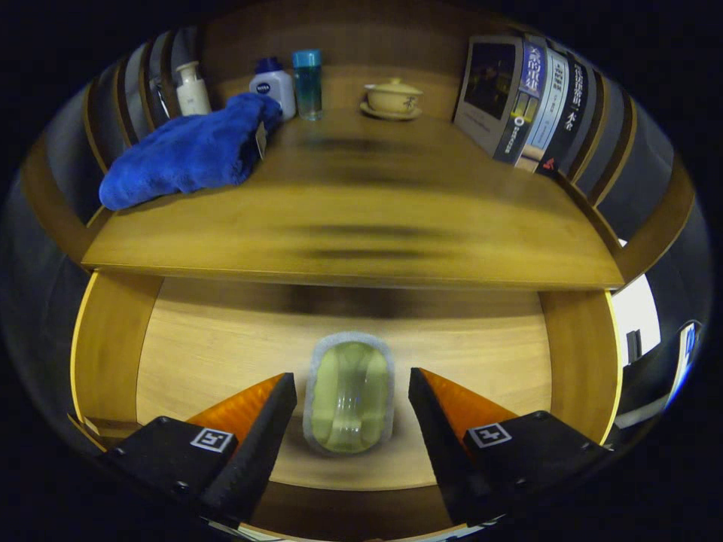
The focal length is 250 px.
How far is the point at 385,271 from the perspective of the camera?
0.136 metres

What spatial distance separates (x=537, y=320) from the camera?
25.9cm

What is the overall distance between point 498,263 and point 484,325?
14.5 centimetres

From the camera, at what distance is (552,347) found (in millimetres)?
223

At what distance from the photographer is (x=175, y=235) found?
14.6 centimetres

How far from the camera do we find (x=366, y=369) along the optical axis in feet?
0.632

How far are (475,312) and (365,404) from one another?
17.3 centimetres

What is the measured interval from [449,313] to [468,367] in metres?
0.074

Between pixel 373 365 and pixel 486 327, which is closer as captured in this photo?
pixel 373 365

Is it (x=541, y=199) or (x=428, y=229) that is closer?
(x=428, y=229)

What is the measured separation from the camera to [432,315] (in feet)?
0.854

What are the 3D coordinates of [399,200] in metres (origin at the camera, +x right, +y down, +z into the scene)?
(0.028, -0.060, 0.174)

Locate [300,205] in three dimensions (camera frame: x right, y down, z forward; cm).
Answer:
(-4.3, -5.3, 16.5)

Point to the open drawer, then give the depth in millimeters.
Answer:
(195, 354), 213 millimeters

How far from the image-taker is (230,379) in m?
0.204

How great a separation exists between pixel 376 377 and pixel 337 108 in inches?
17.65

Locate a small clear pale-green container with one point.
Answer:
(348,395)

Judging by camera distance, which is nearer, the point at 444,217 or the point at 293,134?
the point at 444,217

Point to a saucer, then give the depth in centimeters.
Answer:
[392, 116], 27.5 centimeters

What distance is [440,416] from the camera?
0.284 feet
